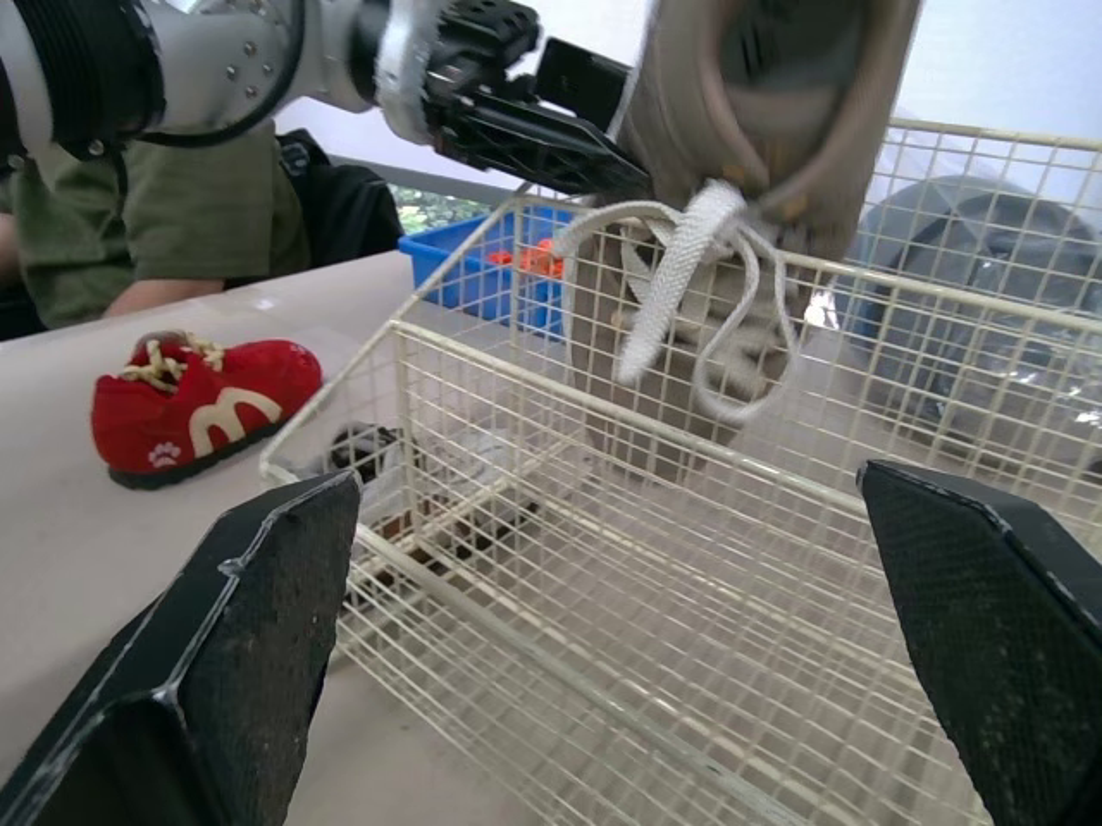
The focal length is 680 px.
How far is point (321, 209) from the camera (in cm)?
89.1
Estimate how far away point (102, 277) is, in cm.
88.0
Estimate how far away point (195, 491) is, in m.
0.39
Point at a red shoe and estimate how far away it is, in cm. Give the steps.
Location: (190, 403)
Edge pixels: (95, 443), (294, 343)
Apparent size = √((294 − 95)² + (443 − 343)²) = 223 px
Physical size ≈ 13.1 cm
Depth = focal length × physical size ÷ apparent size = 680 × 13.1 ÷ 223 = 39.9 cm
